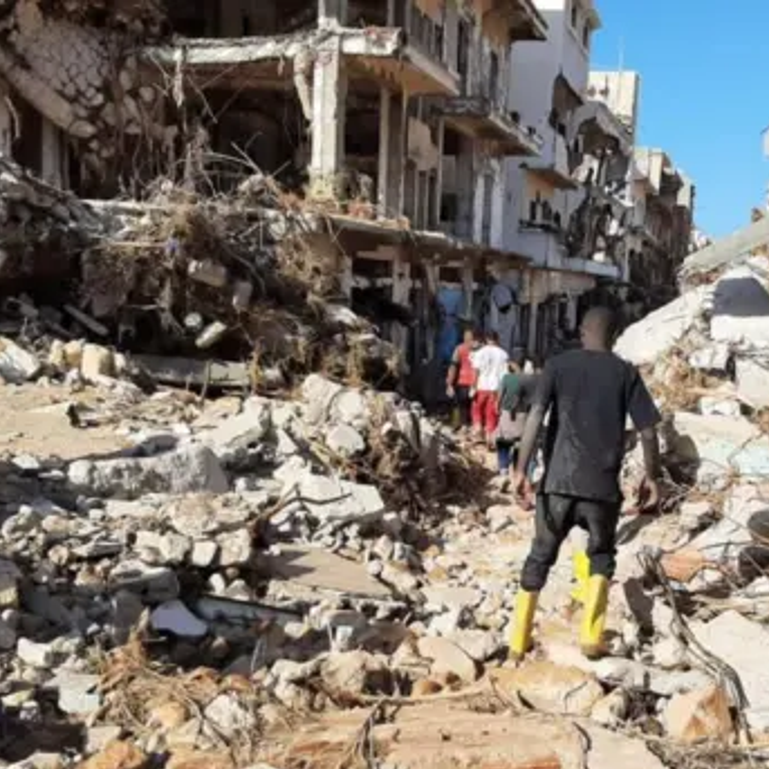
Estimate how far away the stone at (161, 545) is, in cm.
507.0
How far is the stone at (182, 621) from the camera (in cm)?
453.3
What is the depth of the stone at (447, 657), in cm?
447.3
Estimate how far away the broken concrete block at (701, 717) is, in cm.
392.6
